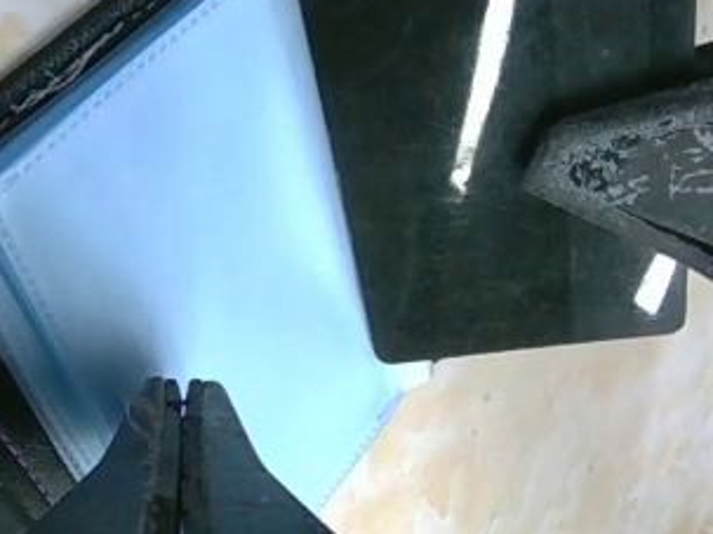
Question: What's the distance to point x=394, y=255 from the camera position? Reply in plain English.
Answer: In this image, the depth of point x=394, y=255 is roughly 6.9 inches.

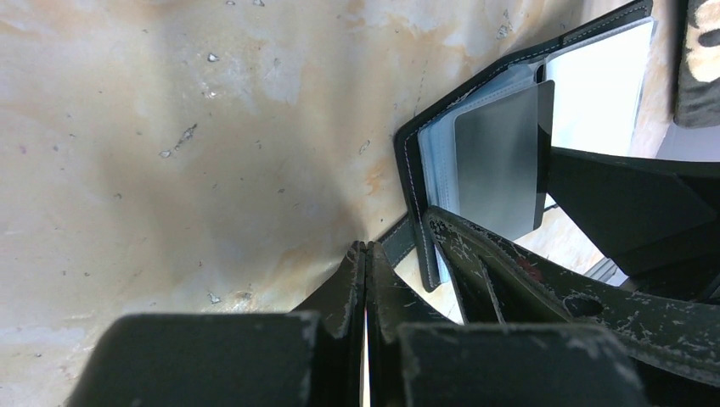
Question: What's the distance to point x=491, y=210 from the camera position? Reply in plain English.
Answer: In this image, the depth of point x=491, y=210 is roughly 7.3 inches.

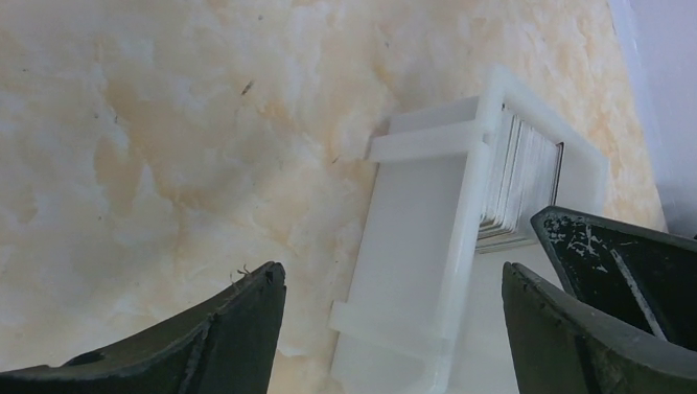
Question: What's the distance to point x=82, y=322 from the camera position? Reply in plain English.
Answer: In this image, the depth of point x=82, y=322 is roughly 6.7 inches.

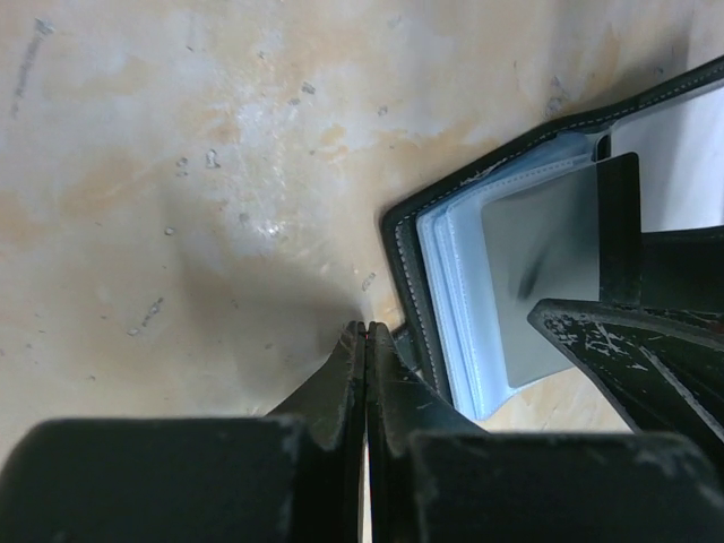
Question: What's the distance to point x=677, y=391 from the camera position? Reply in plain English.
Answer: In this image, the depth of point x=677, y=391 is roughly 5.4 inches.

